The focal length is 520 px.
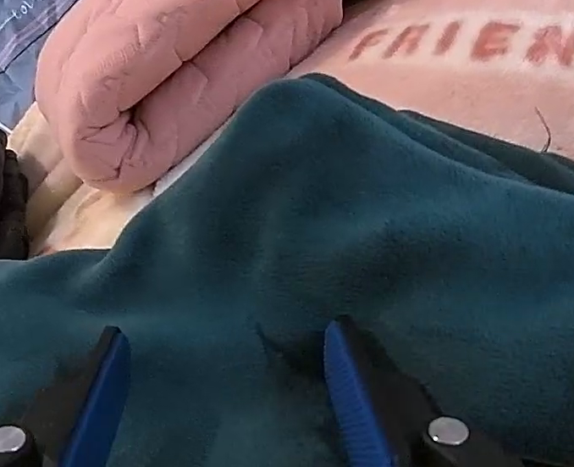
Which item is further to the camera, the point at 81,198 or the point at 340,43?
the point at 81,198

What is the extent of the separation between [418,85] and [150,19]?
0.526 ft

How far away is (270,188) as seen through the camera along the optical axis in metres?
0.137

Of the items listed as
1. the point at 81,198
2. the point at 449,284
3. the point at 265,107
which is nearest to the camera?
the point at 449,284

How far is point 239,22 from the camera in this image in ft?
1.051

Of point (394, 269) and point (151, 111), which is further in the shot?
point (151, 111)

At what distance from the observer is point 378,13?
31.8cm

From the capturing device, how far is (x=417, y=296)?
0.373 ft

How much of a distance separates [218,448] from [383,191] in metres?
0.072

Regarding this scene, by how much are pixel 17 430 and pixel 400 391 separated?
6.8cm

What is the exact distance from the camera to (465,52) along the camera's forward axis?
24.9 cm

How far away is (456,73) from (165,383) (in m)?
0.210

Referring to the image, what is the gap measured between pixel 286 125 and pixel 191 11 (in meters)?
0.184

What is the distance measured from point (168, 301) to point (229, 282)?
1.6cm

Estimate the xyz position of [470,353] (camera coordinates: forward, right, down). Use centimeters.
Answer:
(10.2, 3.9, 2.5)

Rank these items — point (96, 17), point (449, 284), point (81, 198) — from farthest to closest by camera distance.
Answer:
point (81, 198) > point (96, 17) > point (449, 284)

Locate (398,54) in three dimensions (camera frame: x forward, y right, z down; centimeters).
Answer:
(27.4, 6.4, -9.9)

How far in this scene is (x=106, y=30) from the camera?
29.0cm

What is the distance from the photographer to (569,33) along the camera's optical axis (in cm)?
22.0

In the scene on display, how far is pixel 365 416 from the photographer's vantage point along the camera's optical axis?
86 millimetres

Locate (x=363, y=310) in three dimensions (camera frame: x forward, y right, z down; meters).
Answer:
(0.117, 0.018, 0.018)

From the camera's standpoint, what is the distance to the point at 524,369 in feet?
0.307

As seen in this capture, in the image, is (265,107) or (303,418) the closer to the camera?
(303,418)
